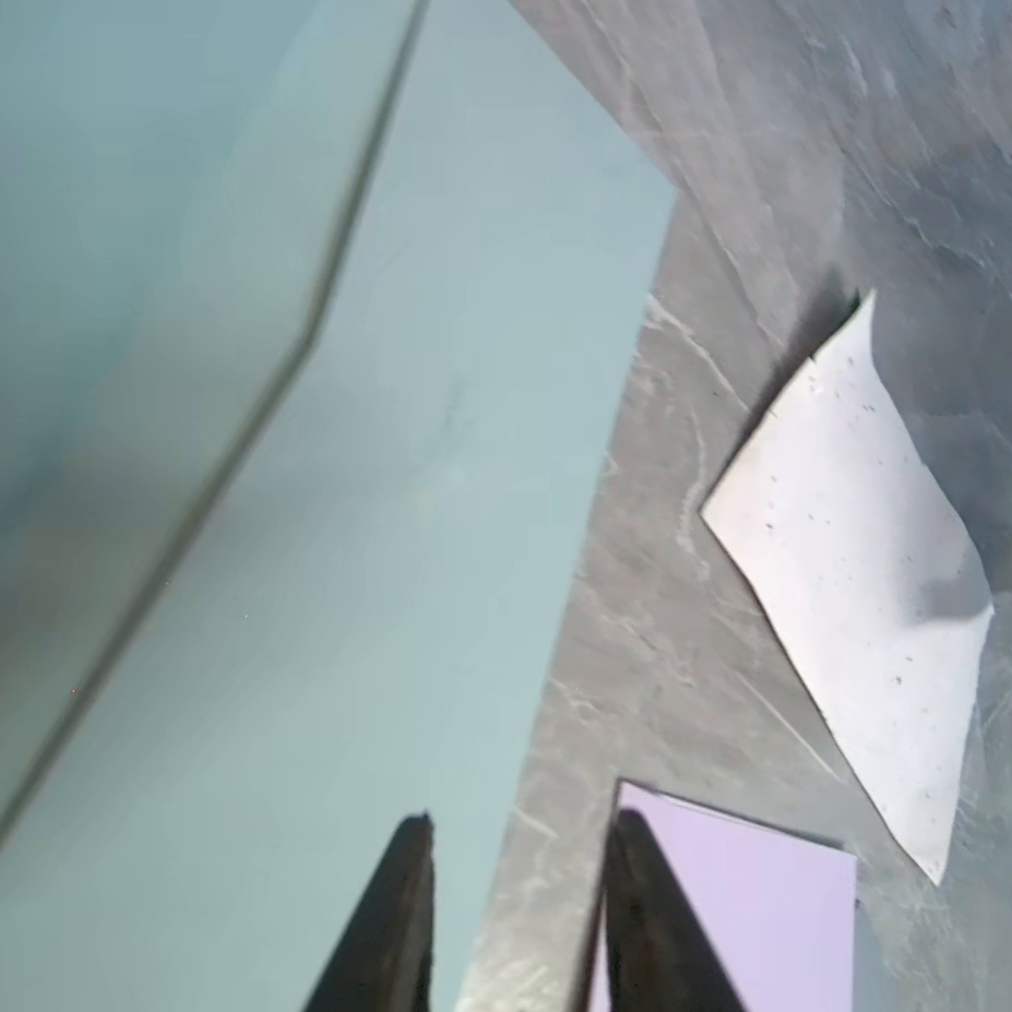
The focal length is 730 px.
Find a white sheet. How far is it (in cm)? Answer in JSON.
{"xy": [830, 513], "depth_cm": 26.1}
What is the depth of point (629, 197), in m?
0.217
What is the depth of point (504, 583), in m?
0.171
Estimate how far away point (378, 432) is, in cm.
15.5
